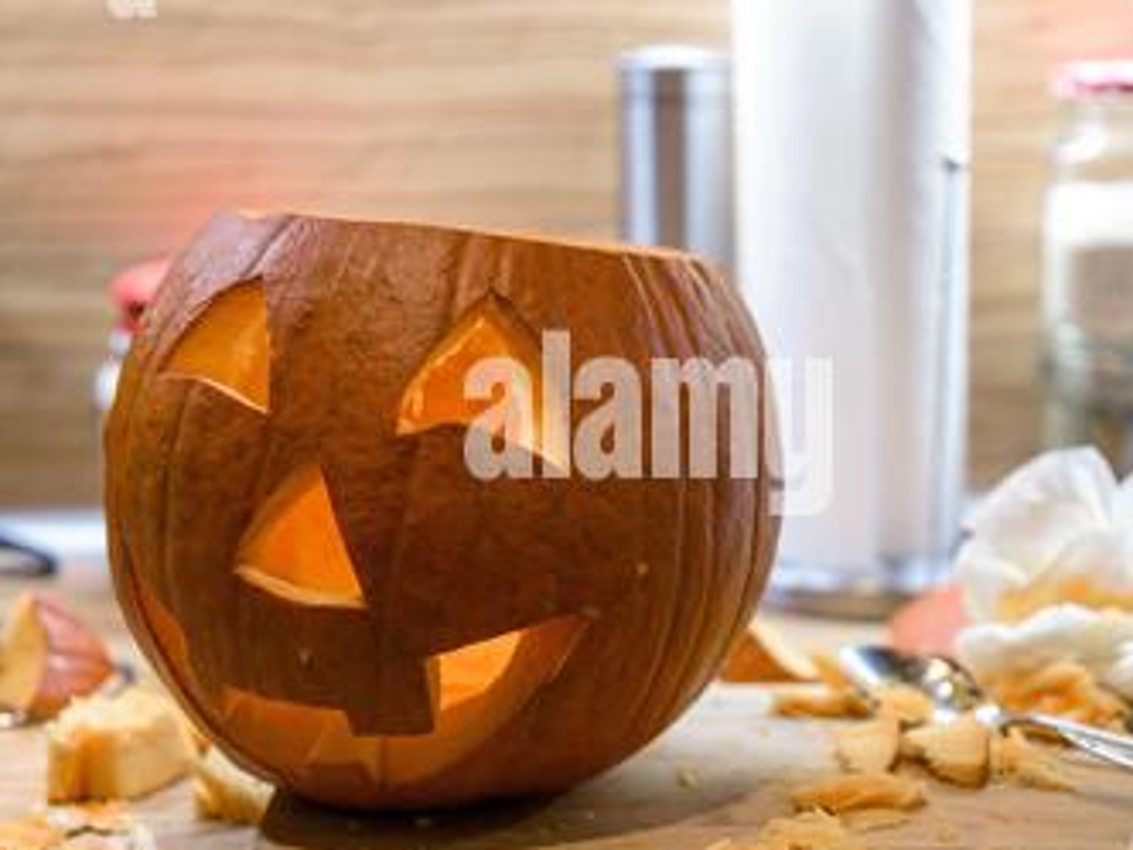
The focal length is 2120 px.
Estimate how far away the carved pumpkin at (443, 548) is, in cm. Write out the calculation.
Edges: (105, 510), (781, 514)
True size ≈ 23.7 cm
Size in pixels = √((781 − 105)² + (514 − 510)²) = 676 px
Distance from the camera = focal length × true size ÷ size in pixels = 2120 × 23.7 ÷ 676 = 74.3 cm
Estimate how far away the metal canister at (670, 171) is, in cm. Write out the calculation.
Edges: (677, 45), (678, 249)
True size ≈ 11.9 cm
Size in pixels = √((678 − 677)² + (249 − 45)²) = 204 px
Distance from the camera = focal length × true size ÷ size in pixels = 2120 × 11.9 ÷ 204 = 123.7 cm
